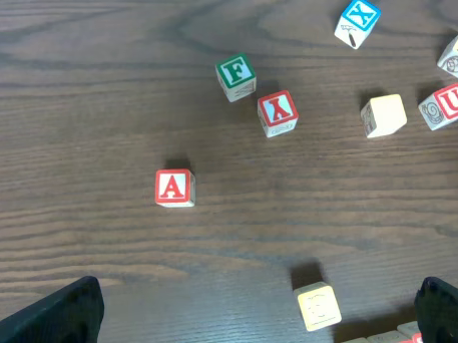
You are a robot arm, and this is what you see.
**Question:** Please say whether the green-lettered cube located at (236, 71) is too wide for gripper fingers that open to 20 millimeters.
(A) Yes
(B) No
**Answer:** A

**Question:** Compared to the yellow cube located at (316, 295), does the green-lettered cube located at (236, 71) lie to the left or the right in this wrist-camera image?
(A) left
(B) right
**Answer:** A

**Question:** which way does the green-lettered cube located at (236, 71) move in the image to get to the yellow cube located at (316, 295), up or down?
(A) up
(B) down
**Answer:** B

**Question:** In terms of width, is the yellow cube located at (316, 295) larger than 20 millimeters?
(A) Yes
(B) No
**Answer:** A

